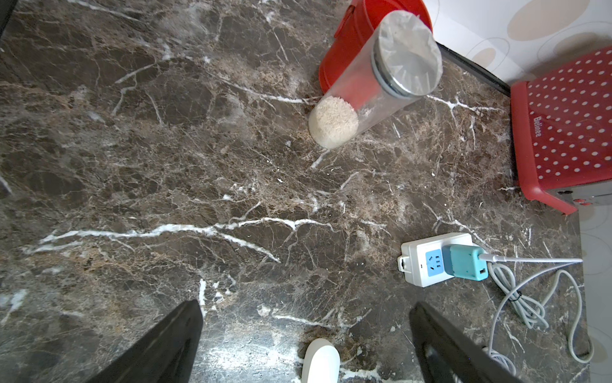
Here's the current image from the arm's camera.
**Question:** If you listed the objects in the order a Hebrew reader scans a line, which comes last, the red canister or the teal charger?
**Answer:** the red canister

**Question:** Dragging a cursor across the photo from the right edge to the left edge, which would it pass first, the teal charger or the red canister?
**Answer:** the teal charger

